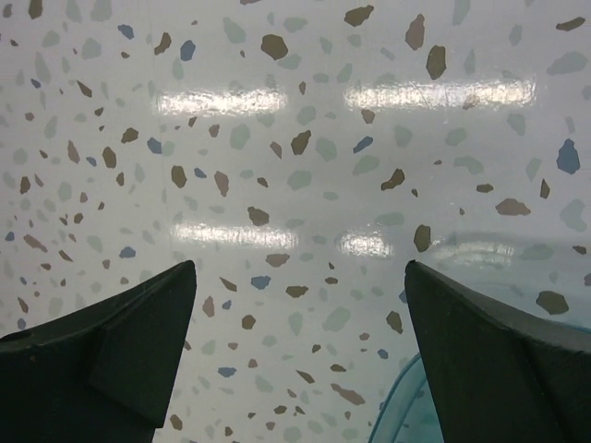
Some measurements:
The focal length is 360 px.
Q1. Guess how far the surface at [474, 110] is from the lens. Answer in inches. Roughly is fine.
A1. 9

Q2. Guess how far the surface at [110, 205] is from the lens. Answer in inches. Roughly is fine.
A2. 13

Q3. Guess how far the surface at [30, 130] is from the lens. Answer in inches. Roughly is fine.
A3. 13

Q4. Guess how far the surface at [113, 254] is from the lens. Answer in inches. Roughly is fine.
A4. 14

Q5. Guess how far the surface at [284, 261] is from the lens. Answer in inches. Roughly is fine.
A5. 12

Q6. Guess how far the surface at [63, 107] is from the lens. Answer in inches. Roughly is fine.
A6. 13

